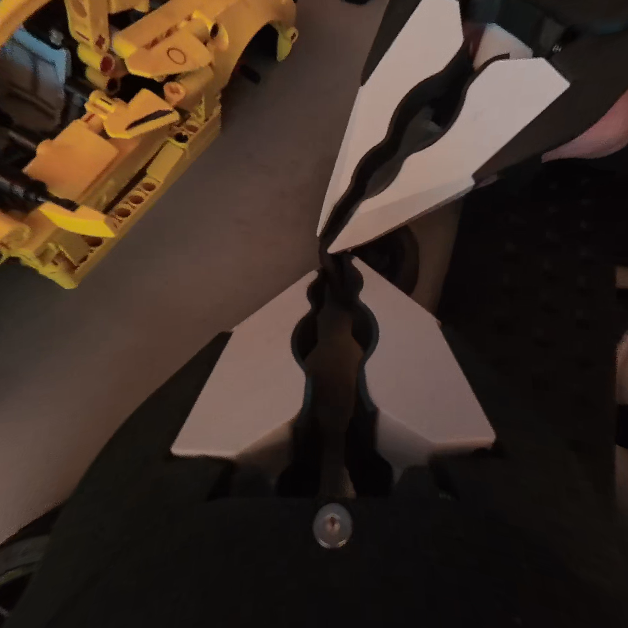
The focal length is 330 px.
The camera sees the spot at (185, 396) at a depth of 7.9 cm.
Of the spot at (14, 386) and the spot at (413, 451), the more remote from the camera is the spot at (14, 386).
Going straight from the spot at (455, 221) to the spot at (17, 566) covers 22.8 cm.
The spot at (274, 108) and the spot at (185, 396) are 17.1 cm apart.
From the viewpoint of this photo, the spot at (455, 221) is 19.7 cm away.
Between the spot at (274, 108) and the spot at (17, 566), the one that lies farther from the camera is the spot at (274, 108).
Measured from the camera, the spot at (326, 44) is 20.8 cm away.
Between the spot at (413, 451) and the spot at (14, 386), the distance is 13.4 cm.
